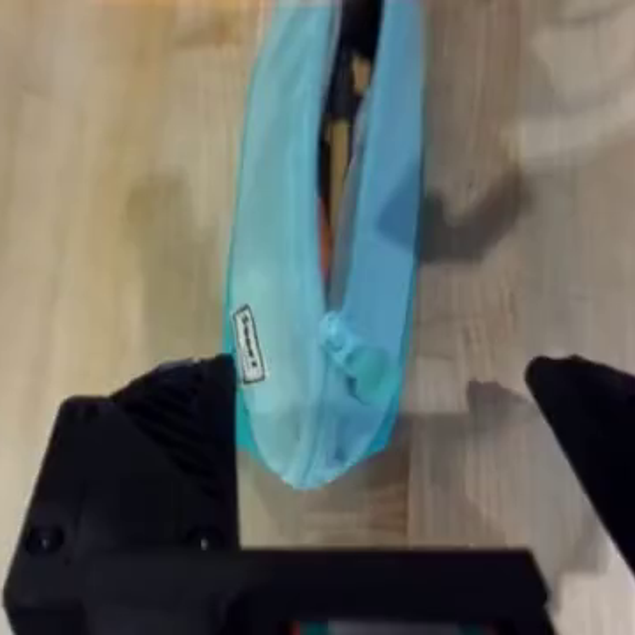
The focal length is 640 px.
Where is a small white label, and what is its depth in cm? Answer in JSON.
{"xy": [249, 344], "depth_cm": 26.4}
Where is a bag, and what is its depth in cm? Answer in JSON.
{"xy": [323, 265], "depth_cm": 22.4}
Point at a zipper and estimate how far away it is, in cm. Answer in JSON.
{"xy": [336, 330], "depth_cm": 21.1}
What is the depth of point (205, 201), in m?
0.337
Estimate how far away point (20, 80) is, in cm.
37.1
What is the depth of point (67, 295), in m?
0.339
